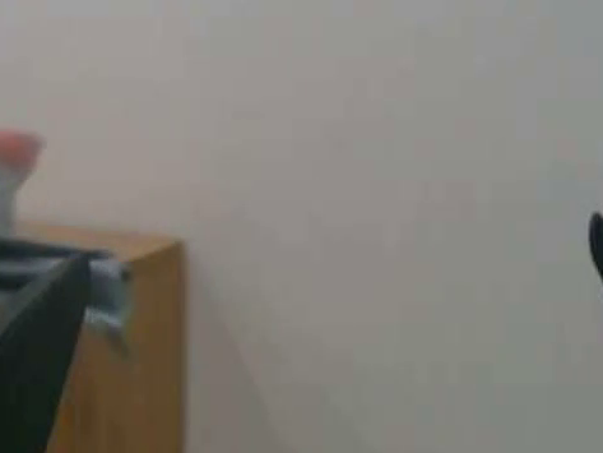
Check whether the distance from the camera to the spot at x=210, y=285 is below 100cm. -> Yes.
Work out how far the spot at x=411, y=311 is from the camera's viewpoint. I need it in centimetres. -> 66.9
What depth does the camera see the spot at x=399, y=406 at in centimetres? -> 68.1
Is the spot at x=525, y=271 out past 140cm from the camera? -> No.
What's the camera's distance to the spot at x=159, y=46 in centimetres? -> 72.2
